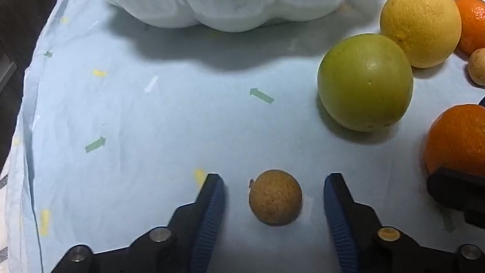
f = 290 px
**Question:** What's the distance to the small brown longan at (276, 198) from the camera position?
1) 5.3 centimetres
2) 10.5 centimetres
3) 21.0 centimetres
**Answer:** 2

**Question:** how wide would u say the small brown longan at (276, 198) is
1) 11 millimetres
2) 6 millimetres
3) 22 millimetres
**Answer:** 3

